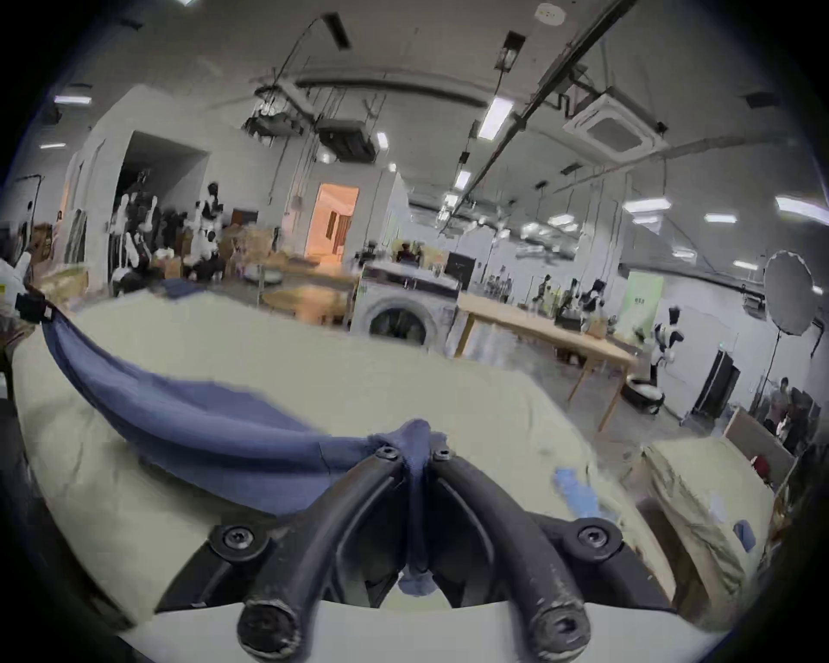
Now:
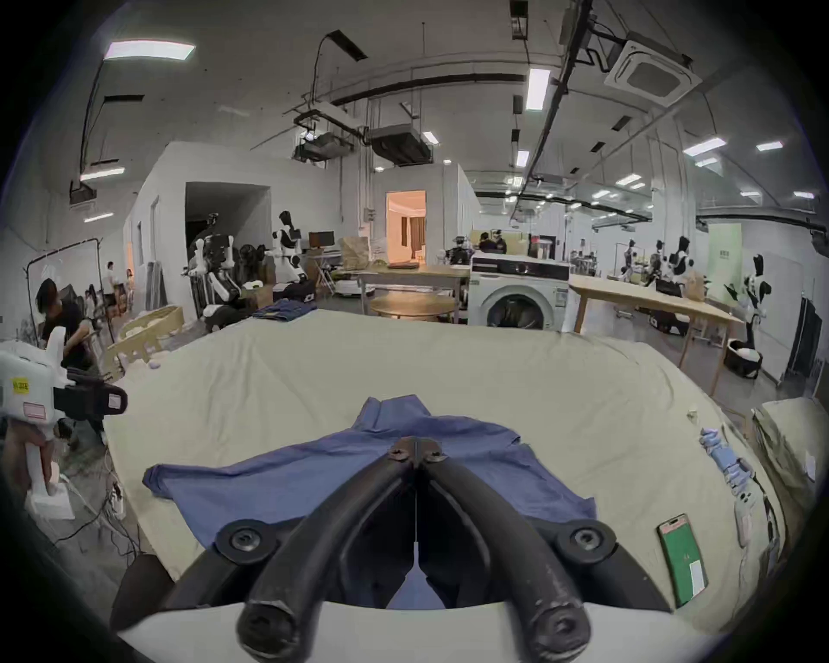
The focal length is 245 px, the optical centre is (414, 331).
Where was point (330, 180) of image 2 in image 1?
[270, 159]
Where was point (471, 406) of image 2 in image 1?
[296, 410]
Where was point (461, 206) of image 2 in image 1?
[389, 213]
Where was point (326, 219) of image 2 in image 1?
[254, 198]
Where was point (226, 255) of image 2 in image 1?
[145, 217]
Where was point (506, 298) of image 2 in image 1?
[393, 310]
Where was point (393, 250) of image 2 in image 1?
[315, 241]
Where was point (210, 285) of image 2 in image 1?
[125, 246]
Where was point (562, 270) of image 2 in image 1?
[450, 292]
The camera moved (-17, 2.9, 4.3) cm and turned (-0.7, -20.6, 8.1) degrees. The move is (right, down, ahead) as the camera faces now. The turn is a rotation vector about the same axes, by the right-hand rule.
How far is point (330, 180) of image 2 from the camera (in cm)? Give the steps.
In image 1: (270, 159)
Lens distortion: too large to triangulate
Depth ≈ 538.4 cm
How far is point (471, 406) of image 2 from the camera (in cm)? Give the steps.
In image 1: (296, 410)
Lens distortion: too large to triangulate
Depth ≈ 50.3 cm
